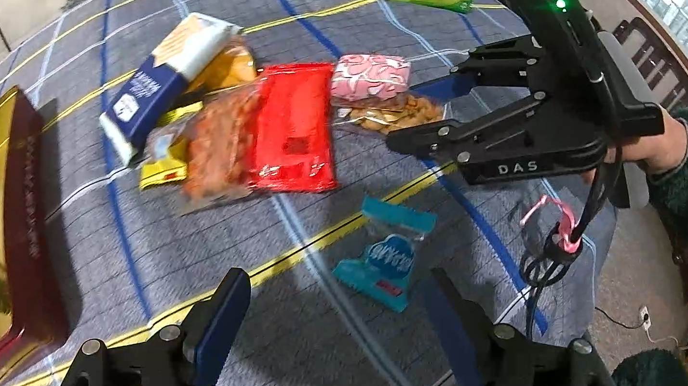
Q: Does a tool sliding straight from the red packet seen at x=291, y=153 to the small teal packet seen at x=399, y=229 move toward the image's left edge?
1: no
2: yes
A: 1: no
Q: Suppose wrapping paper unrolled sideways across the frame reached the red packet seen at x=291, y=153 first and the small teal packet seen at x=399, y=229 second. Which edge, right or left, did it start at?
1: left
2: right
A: 1: left
